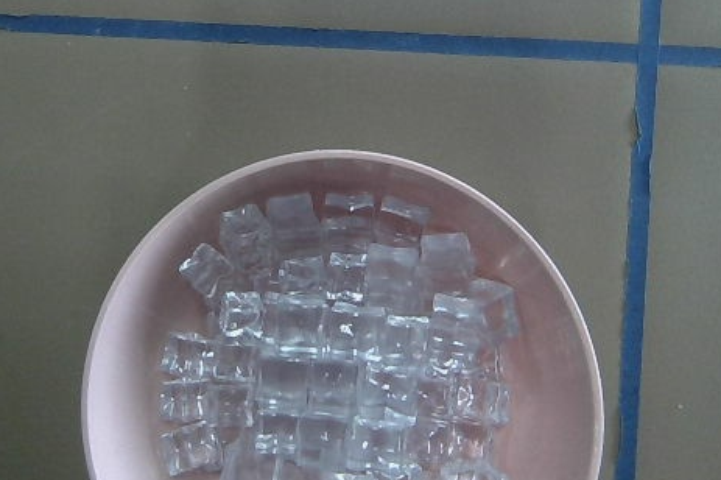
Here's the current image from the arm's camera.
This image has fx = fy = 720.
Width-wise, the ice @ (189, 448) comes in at 27mm.
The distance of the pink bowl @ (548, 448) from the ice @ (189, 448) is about 160mm.
